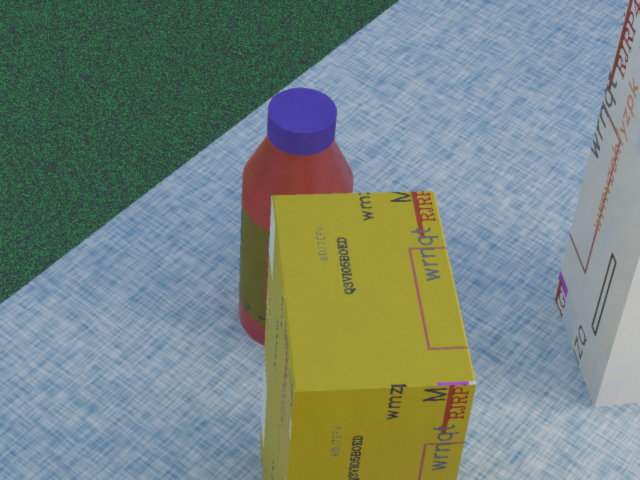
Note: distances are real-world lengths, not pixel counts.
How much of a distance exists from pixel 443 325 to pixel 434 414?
32 millimetres

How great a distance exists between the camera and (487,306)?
76.2 cm

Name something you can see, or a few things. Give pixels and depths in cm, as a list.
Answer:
- box (362, 341): 53.0 cm

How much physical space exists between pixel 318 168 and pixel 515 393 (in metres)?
0.153

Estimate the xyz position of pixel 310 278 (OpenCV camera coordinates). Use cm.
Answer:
(-0.3, 1.4, 55.0)

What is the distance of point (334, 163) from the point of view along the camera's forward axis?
669mm

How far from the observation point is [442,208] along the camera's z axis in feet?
2.656

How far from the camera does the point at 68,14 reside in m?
2.317

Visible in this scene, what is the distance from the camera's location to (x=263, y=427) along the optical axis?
26.20 inches

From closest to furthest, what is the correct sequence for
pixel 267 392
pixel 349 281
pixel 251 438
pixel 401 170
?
pixel 349 281 < pixel 267 392 < pixel 251 438 < pixel 401 170

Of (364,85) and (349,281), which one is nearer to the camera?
(349,281)

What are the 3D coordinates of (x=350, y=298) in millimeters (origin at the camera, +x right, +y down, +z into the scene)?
(11, 21, 544)

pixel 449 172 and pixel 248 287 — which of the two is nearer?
pixel 248 287

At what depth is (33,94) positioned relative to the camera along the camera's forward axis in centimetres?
218.3

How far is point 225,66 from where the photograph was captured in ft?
7.387

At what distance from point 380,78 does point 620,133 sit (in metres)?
0.250

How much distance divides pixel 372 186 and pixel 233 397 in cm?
16.3

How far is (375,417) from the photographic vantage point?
20.82 inches
